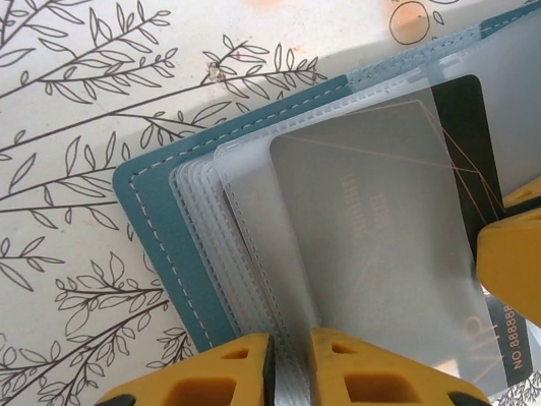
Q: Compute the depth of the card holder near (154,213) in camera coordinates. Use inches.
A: 3.4 inches.
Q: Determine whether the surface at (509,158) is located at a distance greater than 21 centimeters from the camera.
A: No.
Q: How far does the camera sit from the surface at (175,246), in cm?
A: 8.8 centimeters.
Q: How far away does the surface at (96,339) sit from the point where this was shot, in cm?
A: 9.2 centimeters.
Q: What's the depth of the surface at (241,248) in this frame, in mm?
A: 88 millimeters.
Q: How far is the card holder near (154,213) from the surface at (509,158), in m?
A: 0.095 meters.
